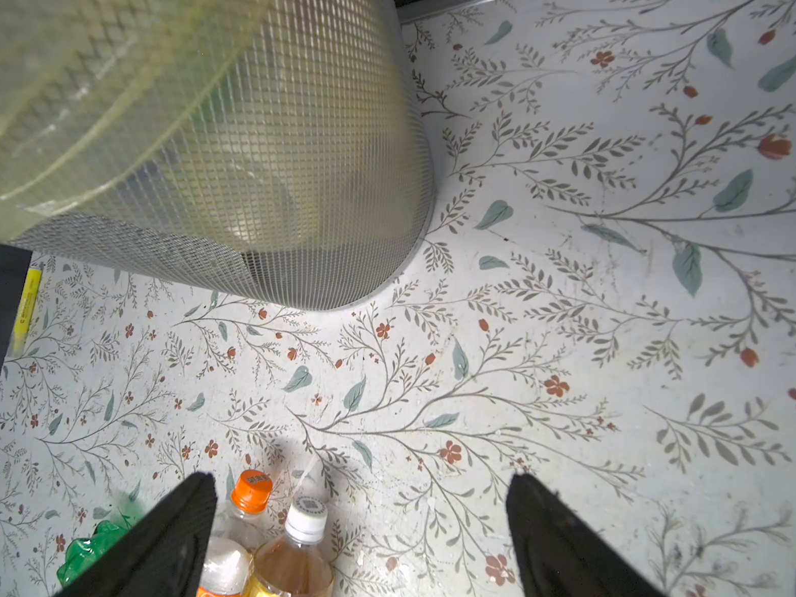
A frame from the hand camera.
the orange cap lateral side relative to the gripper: left
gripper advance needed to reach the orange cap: 120 millimetres
